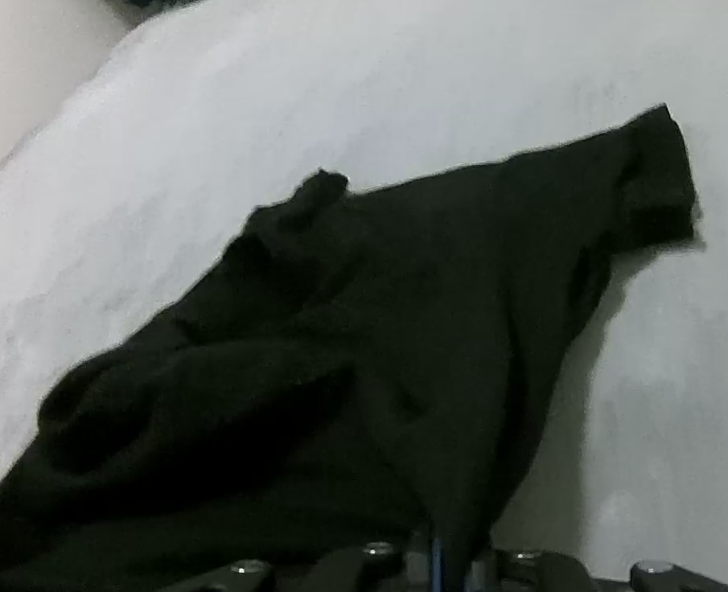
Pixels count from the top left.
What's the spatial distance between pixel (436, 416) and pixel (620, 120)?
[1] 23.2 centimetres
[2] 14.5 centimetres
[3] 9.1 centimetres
1
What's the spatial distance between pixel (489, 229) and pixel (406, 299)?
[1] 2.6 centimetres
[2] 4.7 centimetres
2
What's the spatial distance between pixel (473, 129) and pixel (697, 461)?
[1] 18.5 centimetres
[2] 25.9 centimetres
2
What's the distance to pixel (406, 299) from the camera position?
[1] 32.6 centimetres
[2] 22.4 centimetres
2
